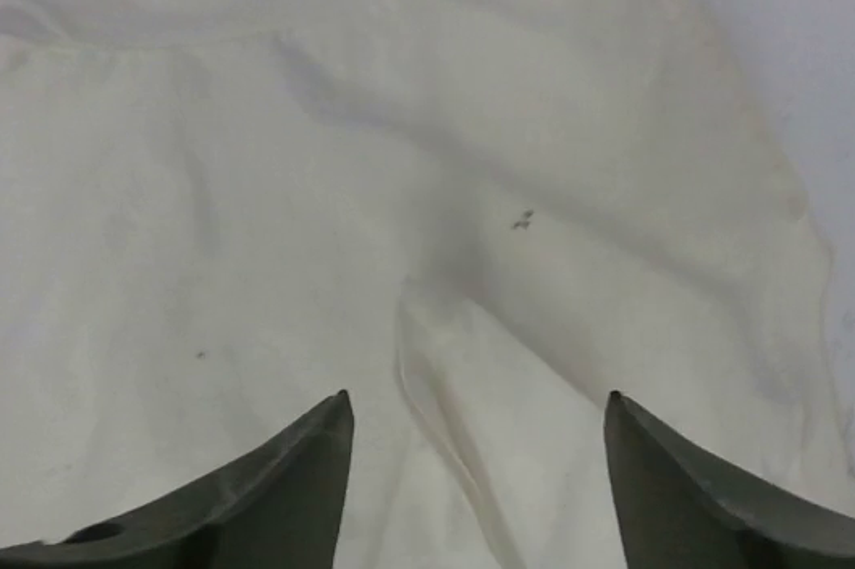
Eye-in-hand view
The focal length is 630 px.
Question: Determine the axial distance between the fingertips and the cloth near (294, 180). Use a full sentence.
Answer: The along-axis distance from the fingertips to the cloth near (294, 180) works out to 12.1 centimetres.

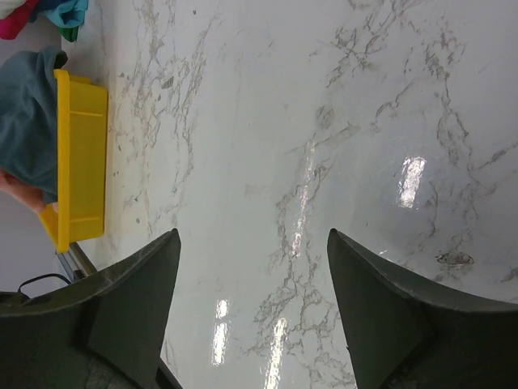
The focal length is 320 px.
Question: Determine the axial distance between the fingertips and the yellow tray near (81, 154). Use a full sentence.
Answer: The along-axis distance from the fingertips to the yellow tray near (81, 154) works out to 23.8 centimetres.

